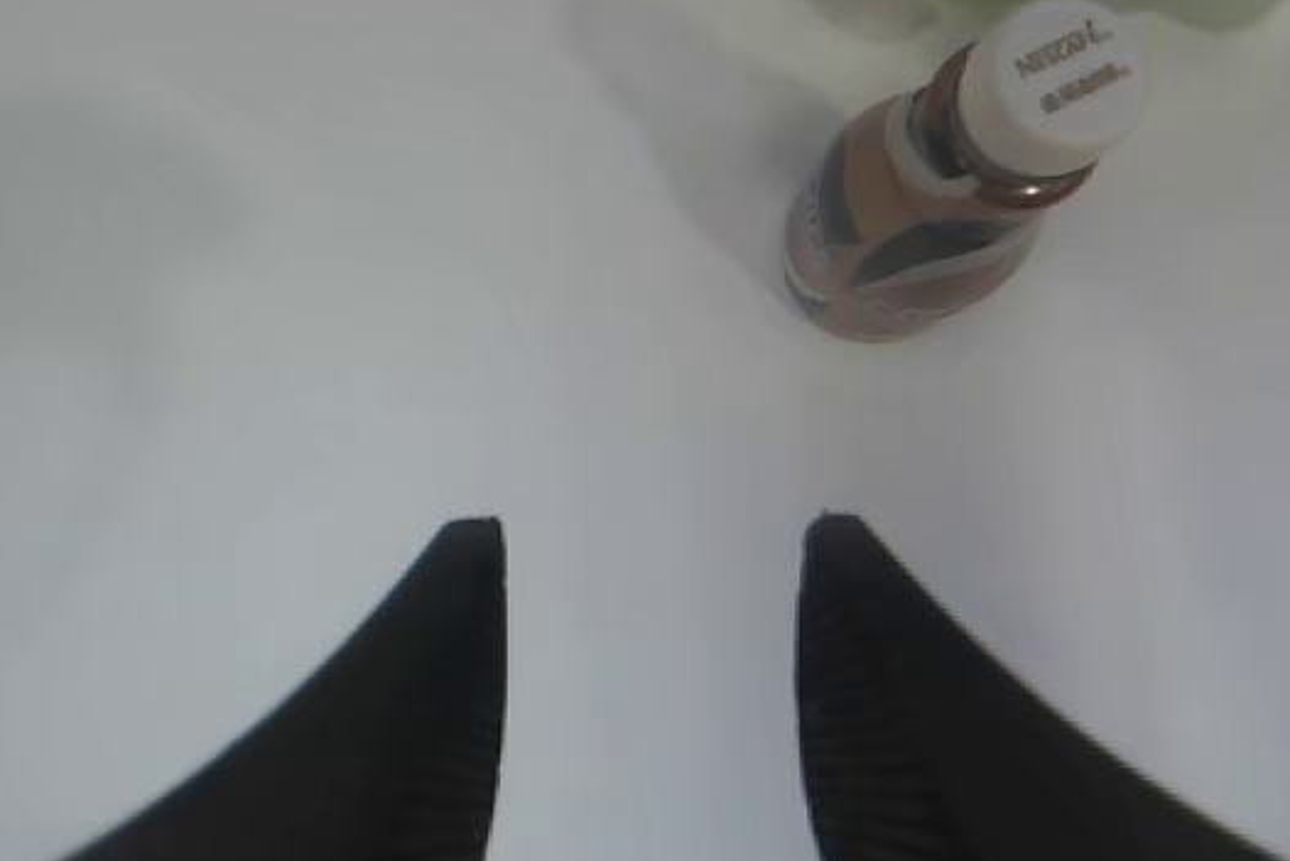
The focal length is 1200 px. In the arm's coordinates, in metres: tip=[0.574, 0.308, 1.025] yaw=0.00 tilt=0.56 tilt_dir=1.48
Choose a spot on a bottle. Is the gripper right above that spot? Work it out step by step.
Bottle: at (918, 214)
Spot straight below the gripper: (590, 550)
Offset right in the image ≈ 0.070 m
Offset up in the image ≈ 0.077 m
Image right, in the arm's axes = (cos(yaw), sin(yaw)) = (cos(0.00), sin(0.00)) = (1.000, 0.000)
Image up, in the arm's axes = (-sin(yaw), cos(yaw)) = (0.000, 1.000)
Move = offset right × image right + offset up × image up = 0.070 × (1.000, 0.000) + 0.077 × (0.000, 1.000) = (0.070, 0.077) m
Goal = tip + move = (0.574, 0.308) + (0.070, 0.077) = (0.644, 0.385) m
Distance to move = √(0.070² + 0.077²) = 0.104 m
Lined up (within 0.02 m)? 0.104 ≥ 0.02, so no
